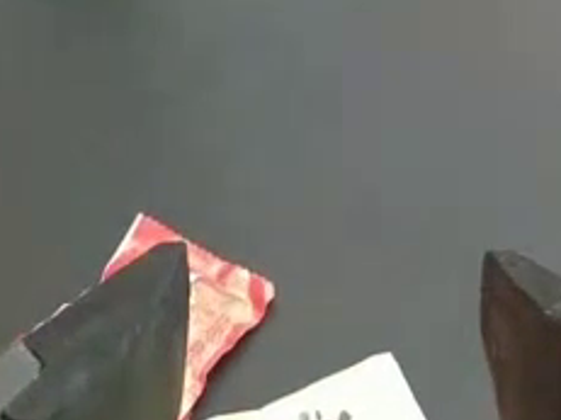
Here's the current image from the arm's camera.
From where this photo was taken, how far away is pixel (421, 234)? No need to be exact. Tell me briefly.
Relative to the camera, pixel (421, 234) sits at a depth of 0.33 m.
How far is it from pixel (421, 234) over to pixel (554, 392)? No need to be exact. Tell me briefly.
From pixel (421, 234) to pixel (554, 392) it is 0.25 m.
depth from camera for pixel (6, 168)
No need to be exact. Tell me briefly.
Pixel (6, 168) appears at a camera distance of 0.38 m.
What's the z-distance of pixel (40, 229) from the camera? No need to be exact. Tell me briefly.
The camera sees pixel (40, 229) at a depth of 0.35 m.
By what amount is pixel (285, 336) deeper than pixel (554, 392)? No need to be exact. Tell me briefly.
Behind pixel (554, 392), at a greater camera distance, sits pixel (285, 336), by 0.22 m.
